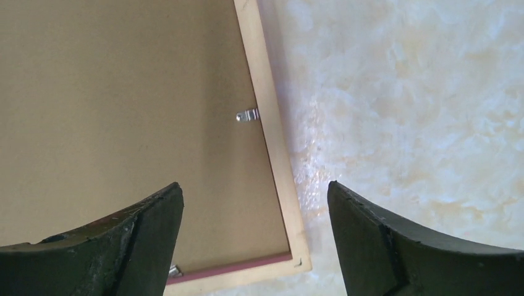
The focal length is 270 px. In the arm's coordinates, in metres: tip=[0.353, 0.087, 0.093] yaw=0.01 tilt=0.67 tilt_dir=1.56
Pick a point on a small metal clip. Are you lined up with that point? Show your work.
Small metal clip: at (248, 115)
Where the gripper would land if it went straight down: (255, 156)
Gap right in the image ≈ -0.006 m
Gap up in the image ≈ 0.034 m
Image right, in the arm's axes = (cos(yaw), sin(yaw)) = (cos(0.01), sin(0.01)) = (1.000, 0.010)
Image up, in the arm's axes = (-sin(yaw), cos(yaw)) = (-0.010, 1.000)
Move = gap right × image right + gap up × image up = -0.006 × (1.000, 0.010) + 0.034 × (-0.010, 1.000) = (-0.006, 0.034) m
New position = tip + move = (0.353, 0.087) + (-0.006, 0.034) = (0.347, 0.121) m
Length of the move = √((-0.006)² + 0.034²) = 0.035 m
Lined up (within 0.02 m)? 0.035 ≥ 0.02, so no
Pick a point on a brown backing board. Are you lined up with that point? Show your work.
Brown backing board: at (126, 87)
Where the gripper would land if it went straight down: (255, 156)
Gap right in the image ≈ -0.100 m
Gap up in the image ≈ 0.056 m
Image right, in the arm's axes = (cos(yaw), sin(yaw)) = (cos(0.01), sin(0.01)) = (1.000, 0.010)
Image up, in the arm's axes = (-sin(yaw), cos(yaw)) = (-0.010, 1.000)
Move = gap right × image right + gap up × image up = -0.100 × (1.000, 0.010) + 0.056 × (-0.010, 1.000) = (-0.101, 0.055) m
New position = tip + move = (0.353, 0.087) + (-0.101, 0.055) = (0.252, 0.142) m
Length of the move = √((-0.101)² + 0.055²) = 0.115 m
Lined up (within 0.02 m)? 0.115 ≥ 0.02, so no
